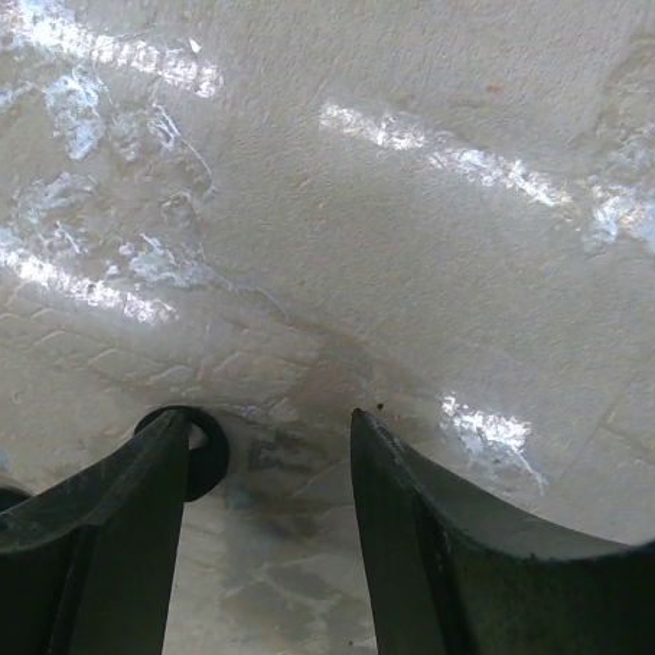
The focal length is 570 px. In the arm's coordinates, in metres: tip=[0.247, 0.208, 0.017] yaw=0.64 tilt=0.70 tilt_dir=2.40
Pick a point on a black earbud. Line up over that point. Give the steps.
Black earbud: pixel (199, 450)
Spot straight below the gripper: (271, 415)
Gap right in the picture ≈ -0.021 m
Gap up in the picture ≈ -0.011 m
Picture right, in the arm's axes = (cos(yaw), sin(yaw)) = (cos(0.64), sin(0.64)) = (0.802, 0.597)
Picture up, in the arm's axes = (-sin(yaw), cos(yaw)) = (-0.597, 0.802)
Move = gap right · picture right + gap up · picture up = -0.021 · (0.802, 0.597) + (-0.011) · (-0.597, 0.802) = (-0.010, -0.021) m
New position = tip + move = (0.247, 0.208) + (-0.010, -0.021) = (0.237, 0.187) m
Length of the move = √((-0.010)² + (-0.021)²) = 0.023 m
Lined up already (within 0.02 m)? 0.023 ≥ 0.02, so no
